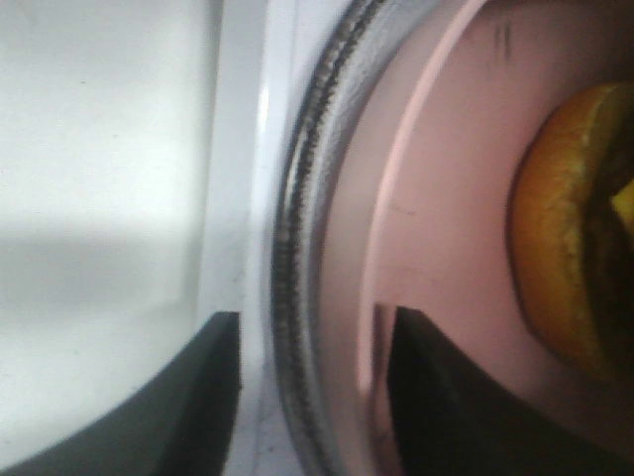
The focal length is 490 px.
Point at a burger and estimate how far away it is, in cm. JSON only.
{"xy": [566, 248], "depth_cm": 15.1}
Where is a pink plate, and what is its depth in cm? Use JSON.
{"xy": [446, 199], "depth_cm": 15.1}
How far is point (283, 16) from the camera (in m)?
0.121
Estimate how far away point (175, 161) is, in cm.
15.9
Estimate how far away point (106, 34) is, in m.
0.145
